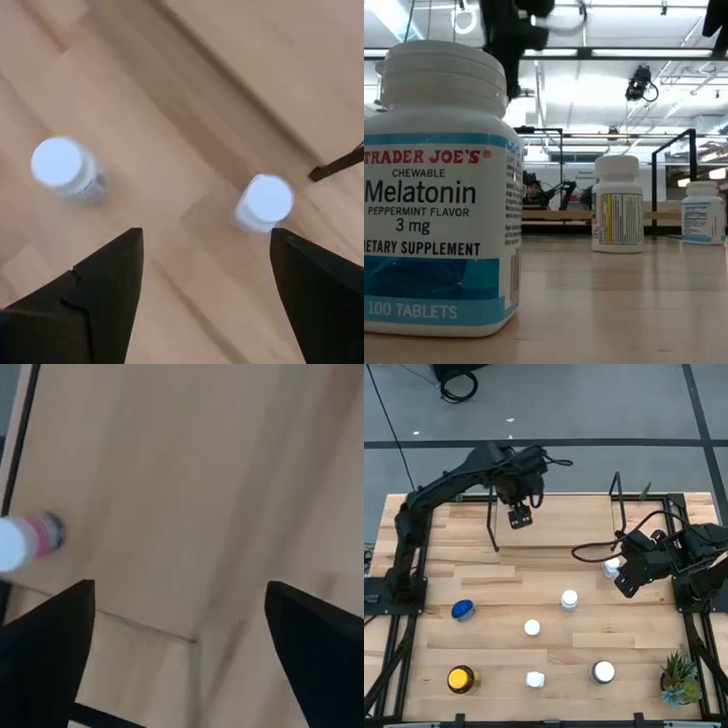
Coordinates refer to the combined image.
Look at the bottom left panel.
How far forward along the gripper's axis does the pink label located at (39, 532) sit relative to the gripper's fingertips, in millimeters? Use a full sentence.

The fingertips would draw even with the pink label located at (39, 532) after a forward move of 153 mm.

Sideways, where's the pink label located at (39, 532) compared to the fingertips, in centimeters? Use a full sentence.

The arm's lateral step to align the jaws with the pink label located at (39, 532) is 9.9 cm to the left.

